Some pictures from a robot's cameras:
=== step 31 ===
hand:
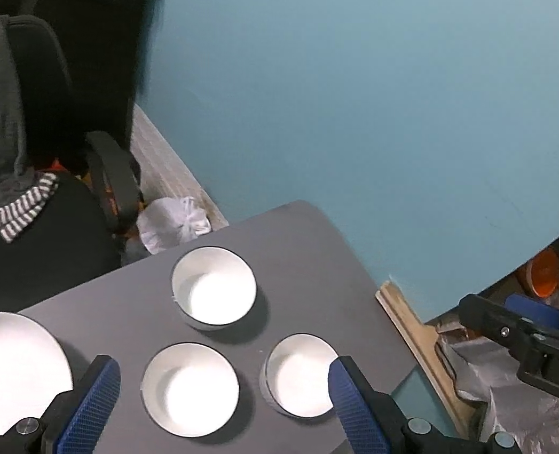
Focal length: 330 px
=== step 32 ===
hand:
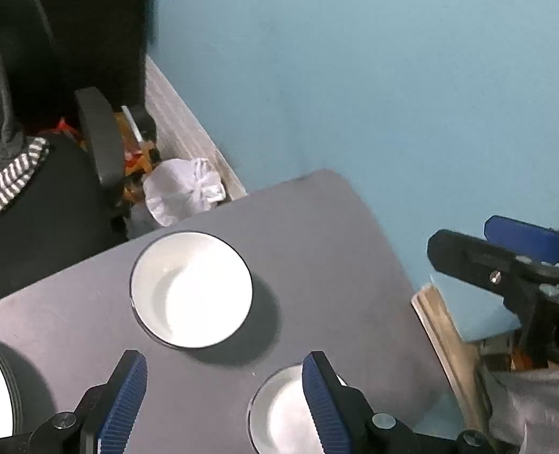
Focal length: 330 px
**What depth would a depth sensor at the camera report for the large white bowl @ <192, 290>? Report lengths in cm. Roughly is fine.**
33 centimeters

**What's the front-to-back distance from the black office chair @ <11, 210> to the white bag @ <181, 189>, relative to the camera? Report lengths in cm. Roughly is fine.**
27 centimeters

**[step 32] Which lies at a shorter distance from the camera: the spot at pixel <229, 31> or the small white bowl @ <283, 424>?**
the small white bowl @ <283, 424>

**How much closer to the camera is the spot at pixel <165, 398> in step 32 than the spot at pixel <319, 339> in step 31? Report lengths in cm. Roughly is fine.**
12 centimeters

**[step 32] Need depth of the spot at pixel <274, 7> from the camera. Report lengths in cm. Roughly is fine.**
44 centimeters

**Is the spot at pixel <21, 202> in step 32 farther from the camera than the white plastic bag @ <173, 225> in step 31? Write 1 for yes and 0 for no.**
0

